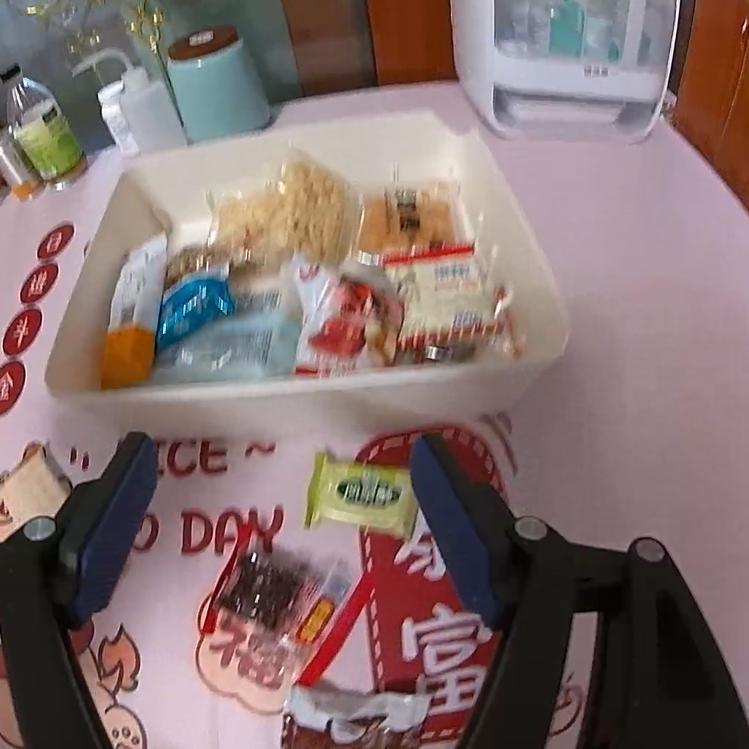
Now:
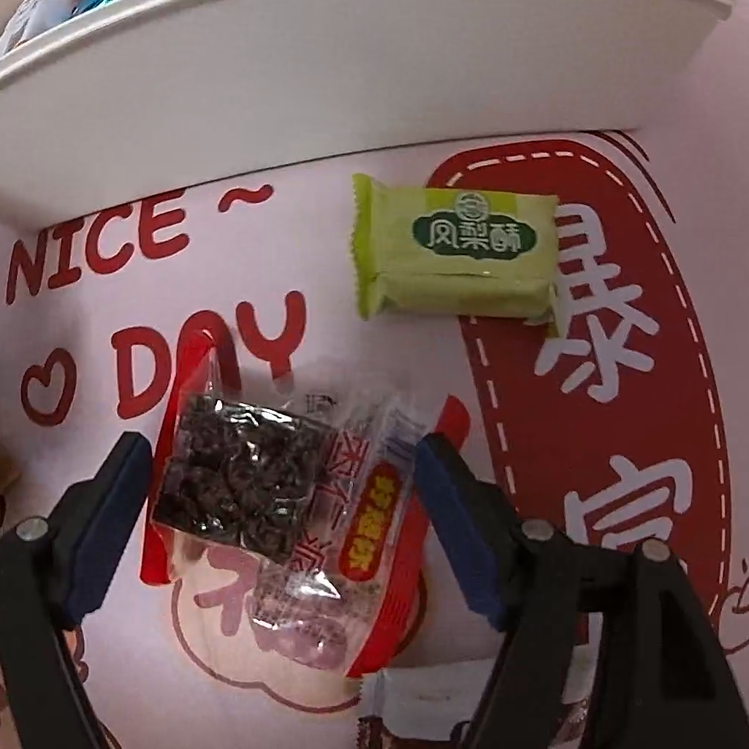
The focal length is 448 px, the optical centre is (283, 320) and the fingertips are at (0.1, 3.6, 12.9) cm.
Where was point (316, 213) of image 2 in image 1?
[296, 465]
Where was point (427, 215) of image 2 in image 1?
[346, 480]
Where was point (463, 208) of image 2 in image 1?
[365, 479]
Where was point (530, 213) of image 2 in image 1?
[401, 482]
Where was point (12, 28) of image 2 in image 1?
[123, 298]
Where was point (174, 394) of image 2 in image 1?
[213, 547]
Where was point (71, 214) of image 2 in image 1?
[160, 438]
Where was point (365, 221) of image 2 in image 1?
[316, 480]
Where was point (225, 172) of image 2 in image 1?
[251, 434]
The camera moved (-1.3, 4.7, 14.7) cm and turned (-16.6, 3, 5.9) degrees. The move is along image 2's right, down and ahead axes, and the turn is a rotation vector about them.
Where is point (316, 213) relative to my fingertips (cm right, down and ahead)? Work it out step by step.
In image 1: (296, 465)
Lens distortion: too large to triangulate
Depth by eye ≈ 15.1 cm
Right of the camera = (x - centre x) · depth / focal length = (316 - 283) · 15.1 / 448 = 1.1 cm
Down from the camera = (y - centre y) · depth / focal length = (213 - 320) · 15.1 / 448 = -3.6 cm
Offset = (right, down, depth) - fingertips = (1.1, -3.6, 15.1) - (0.1, 3.6, 12.9) = (1.0, -7.2, 2.2) cm
Is that point where the fingertips would close? no
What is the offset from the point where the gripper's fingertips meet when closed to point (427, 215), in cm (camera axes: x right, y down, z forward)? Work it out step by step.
In image 1: (346, 480)
Lens distortion: too large to triangulate
Depth by eye ≈ 12.6 cm
Right of the camera ≈ 4.3 cm
Down from the camera ≈ -3.1 cm
Offset = (right, down, depth) - fingertips = (4.3, -3.1, 12.6) - (0.1, 3.6, 12.9) = (4.2, -6.7, -0.3) cm
Is that point where the fingertips would close? no
